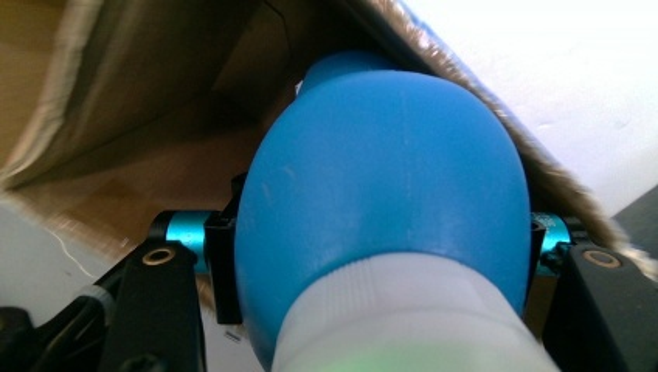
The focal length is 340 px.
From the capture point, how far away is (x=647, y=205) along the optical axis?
11.80 inches

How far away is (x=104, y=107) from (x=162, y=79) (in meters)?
0.04

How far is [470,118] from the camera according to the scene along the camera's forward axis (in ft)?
0.22

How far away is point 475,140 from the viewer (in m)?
0.07

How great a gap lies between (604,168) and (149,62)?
293 millimetres

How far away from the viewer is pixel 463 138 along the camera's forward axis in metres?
0.07

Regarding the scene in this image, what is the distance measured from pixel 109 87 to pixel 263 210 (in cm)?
6.7

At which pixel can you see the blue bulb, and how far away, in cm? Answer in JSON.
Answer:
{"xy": [388, 192], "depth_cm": 6.3}

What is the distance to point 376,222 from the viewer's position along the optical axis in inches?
2.43

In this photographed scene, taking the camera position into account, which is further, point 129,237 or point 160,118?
point 160,118

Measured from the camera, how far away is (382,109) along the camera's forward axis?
6.7cm

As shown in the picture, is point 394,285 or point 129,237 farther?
point 129,237

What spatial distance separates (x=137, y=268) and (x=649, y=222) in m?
0.42

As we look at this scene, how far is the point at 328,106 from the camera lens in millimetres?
69

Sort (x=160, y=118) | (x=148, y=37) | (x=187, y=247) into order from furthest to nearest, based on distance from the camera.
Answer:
1. (x=160, y=118)
2. (x=148, y=37)
3. (x=187, y=247)

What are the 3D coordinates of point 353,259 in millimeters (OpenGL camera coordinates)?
(4, -13, -61)

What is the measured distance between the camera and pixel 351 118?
6.7 centimetres

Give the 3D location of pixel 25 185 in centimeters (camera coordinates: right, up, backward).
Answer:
(-8.0, 0.0, -8.8)
